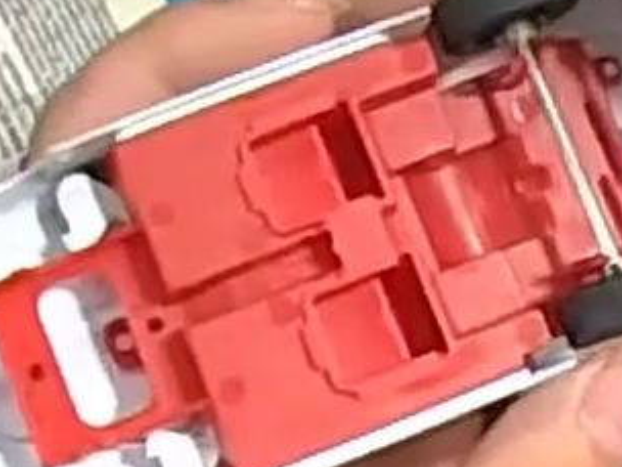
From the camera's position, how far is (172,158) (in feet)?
0.672

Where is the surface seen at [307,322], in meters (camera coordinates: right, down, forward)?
(0.000, 0.012, 0.201)

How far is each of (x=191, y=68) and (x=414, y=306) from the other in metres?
0.045

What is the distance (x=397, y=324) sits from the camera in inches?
8.11

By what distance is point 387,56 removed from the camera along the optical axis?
0.209 meters

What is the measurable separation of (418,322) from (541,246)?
0.083 feet

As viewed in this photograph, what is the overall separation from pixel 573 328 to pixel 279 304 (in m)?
0.040

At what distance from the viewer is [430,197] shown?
0.217 metres

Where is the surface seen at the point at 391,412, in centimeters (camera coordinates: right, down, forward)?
(1.1, 2.4, 20.0)

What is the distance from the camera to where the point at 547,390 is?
0.207m

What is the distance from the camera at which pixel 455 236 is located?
21.6 centimetres

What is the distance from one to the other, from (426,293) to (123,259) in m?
0.041

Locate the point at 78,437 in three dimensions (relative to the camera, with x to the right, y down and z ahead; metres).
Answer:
(-0.031, 0.027, 0.201)

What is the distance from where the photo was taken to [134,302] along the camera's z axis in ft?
0.678

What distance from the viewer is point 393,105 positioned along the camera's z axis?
0.213m

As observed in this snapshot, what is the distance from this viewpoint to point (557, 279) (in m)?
0.217

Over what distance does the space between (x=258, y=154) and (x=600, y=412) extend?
5.8 cm
